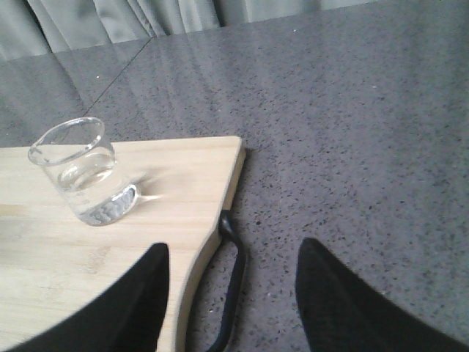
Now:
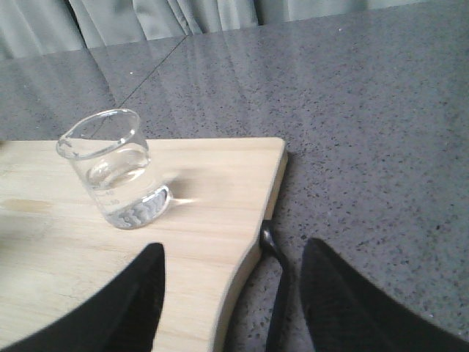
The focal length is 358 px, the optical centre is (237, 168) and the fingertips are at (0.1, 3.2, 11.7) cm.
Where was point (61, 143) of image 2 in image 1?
[32, 151]
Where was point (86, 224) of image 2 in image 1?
[59, 223]
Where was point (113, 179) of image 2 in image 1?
[83, 181]
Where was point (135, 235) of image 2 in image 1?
[106, 230]
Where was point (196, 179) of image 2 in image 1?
[161, 177]
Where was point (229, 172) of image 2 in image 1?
[191, 169]
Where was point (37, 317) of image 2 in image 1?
[19, 308]
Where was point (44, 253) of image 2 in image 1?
[22, 252]
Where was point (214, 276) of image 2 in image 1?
[178, 260]
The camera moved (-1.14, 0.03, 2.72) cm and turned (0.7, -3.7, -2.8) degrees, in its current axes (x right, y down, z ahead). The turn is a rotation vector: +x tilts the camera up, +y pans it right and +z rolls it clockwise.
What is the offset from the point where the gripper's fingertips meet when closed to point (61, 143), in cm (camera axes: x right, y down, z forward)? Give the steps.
In image 1: (32, 151)
Lens distortion: small
Corrected for the turn = (32, 151) rotated by (-0.7, 3.7, 2.8) degrees = (63, 147)
Disparity in y = 147 - 143 = 4 px, too small to triangulate
Depth ~ 20.3 cm
Right of the camera = (x - centre x) * depth / focal length = (61 - 237) * 20.3 / 358 = -10.0 cm
Down from the camera = (y - centre y) * depth / focal length = (143 - 168) * 20.3 / 358 = -1.4 cm
From the fingertips = (right, down, depth) - fingertips = (-10.0, -1.4, 20.3) - (0.1, 3.2, 11.7) = (-10.1, -4.6, 8.6) cm
Is that point where the fingertips would close? no
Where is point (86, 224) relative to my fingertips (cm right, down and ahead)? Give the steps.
In image 1: (59, 223)
Lens distortion: small
Corrected for the turn = (59, 223) rotated by (-0.7, 3.7, 2.8) degrees = (84, 218)
Disparity in y = 218 - 224 = -6 px, too small to triangulate
Depth ~ 23.8 cm
Right of the camera = (x - centre x) * depth / focal length = (86 - 237) * 23.8 / 358 = -10.0 cm
Down from the camera = (y - centre y) * depth / focal length = (224 - 168) * 23.8 / 358 = 3.7 cm
From the fingertips = (right, down, depth) - fingertips = (-10.0, 3.7, 23.8) - (0.1, 3.2, 11.7) = (-10.1, 0.5, 12.1) cm
Is that point where the fingertips would close? no
